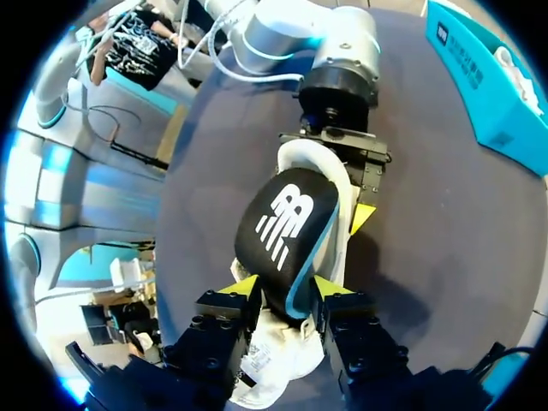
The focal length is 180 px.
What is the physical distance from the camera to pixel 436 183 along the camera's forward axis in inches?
7.07

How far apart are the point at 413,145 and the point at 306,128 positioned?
6.16 inches

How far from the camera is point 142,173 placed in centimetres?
56.4

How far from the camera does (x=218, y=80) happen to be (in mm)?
366

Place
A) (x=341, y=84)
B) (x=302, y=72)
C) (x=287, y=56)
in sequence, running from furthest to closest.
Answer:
1. (x=302, y=72)
2. (x=287, y=56)
3. (x=341, y=84)

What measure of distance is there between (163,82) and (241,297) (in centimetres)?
125.6

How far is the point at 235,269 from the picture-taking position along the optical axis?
0.134 metres

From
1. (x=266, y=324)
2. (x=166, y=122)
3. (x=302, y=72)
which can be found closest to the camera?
(x=266, y=324)

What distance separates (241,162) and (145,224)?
0.595 m

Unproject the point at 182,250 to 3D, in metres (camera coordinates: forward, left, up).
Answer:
(0.313, 0.207, -0.080)

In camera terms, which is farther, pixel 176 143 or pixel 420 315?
pixel 176 143

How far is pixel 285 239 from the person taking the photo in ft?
0.366

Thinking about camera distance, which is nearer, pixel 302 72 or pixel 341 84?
pixel 341 84

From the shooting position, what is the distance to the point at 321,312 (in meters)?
0.085

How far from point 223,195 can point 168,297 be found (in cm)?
28.9

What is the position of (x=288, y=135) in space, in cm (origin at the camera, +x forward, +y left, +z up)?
(20.8, -0.2, 9.2)

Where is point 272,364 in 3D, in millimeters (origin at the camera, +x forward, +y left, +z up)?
(109, 11, -128)

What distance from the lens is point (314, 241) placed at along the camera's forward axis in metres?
0.109

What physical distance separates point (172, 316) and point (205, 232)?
25.1cm

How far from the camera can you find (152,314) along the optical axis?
1.473 m

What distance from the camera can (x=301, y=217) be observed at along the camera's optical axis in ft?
0.377

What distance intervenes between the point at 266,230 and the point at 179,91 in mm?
1242

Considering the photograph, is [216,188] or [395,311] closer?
[395,311]
